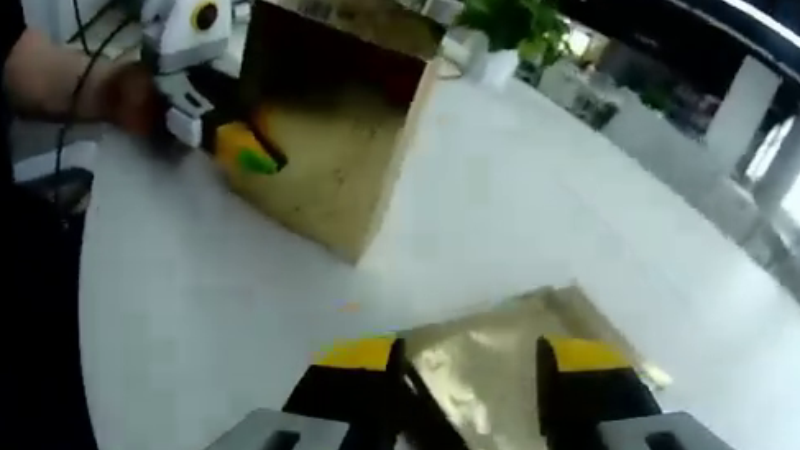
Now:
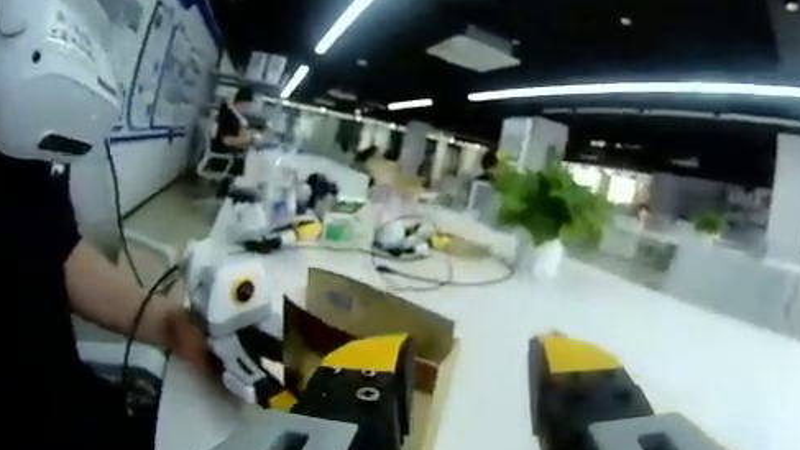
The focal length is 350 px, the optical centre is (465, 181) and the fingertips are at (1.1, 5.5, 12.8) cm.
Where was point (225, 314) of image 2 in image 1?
[180, 44]
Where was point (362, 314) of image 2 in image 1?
[342, 26]
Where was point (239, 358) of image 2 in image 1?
[187, 93]
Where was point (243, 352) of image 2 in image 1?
[193, 88]
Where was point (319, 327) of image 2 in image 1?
[294, 26]
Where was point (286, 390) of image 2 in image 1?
[240, 121]
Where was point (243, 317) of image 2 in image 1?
[200, 51]
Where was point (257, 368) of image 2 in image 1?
[206, 101]
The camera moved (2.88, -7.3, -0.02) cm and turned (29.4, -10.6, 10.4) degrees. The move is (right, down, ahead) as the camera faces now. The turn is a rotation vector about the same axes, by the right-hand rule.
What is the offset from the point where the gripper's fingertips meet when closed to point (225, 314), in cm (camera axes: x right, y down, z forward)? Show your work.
Match in image 1: (180, 44)
Lens distortion: too large to triangulate
Depth by eye: about 24.0 cm
Right of the camera: about -21.4 cm
Down from the camera: about 11.9 cm
From the fingertips = (right, down, depth) - fingertips = (-21.4, 11.9, 24.0) - (1.1, 5.5, 12.8) = (-22.5, 6.4, 11.2) cm
Would closing now pinch that exact spot? no
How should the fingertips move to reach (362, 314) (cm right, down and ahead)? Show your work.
Match in image 1: (342, 26)
Lens distortion: too large to triangulate
Depth by eye: about 22.7 cm
Right of the camera: about -7.3 cm
Down from the camera: about 9.4 cm
From the fingertips = (right, down, depth) - fingertips = (-7.3, 9.4, 22.7) - (1.1, 5.5, 12.8) = (-8.4, 3.9, 9.9) cm
Would closing now pinch that exact spot? no
